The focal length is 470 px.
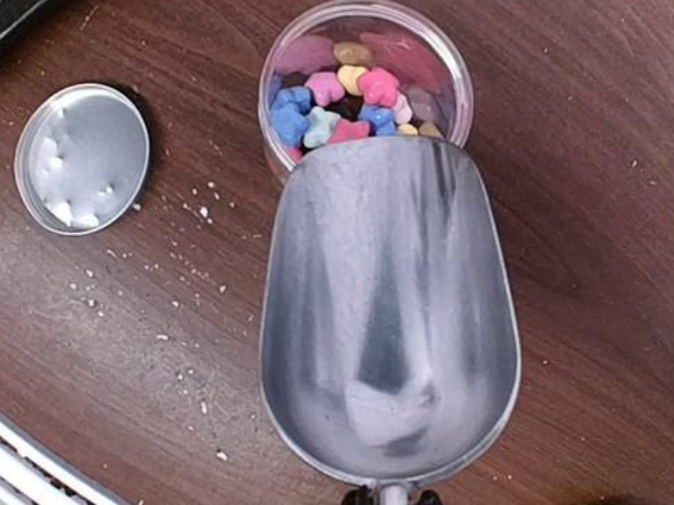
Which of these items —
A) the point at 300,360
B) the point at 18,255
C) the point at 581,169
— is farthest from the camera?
the point at 581,169

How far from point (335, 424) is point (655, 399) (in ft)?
1.117

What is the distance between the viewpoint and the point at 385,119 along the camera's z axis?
24.3 centimetres

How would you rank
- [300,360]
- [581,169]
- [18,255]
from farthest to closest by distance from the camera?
[581,169] > [18,255] > [300,360]

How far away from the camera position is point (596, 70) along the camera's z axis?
0.956 ft

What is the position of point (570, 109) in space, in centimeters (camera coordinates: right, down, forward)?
(15.9, -10.0, 28.9)

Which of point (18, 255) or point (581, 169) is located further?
point (581, 169)

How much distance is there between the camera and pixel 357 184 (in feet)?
0.412

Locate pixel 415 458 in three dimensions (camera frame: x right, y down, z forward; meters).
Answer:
(0.015, 0.041, 0.087)

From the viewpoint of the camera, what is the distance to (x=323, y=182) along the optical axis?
0.426 feet

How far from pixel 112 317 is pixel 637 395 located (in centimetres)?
37.2

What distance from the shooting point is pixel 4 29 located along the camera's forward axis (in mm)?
209

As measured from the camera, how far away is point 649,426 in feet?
1.001

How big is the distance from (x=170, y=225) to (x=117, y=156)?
52 millimetres

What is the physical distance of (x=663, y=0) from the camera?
30.2 cm

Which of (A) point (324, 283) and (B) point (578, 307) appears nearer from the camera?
(A) point (324, 283)

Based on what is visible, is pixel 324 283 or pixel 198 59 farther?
pixel 198 59

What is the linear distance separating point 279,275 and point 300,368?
0.026 metres

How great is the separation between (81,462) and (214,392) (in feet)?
0.347

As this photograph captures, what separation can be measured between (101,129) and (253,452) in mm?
211

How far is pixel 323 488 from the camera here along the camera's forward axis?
272mm

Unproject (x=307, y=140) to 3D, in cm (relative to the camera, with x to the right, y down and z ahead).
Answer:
(-1.6, -5.8, 24.2)

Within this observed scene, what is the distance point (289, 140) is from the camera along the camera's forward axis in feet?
0.768
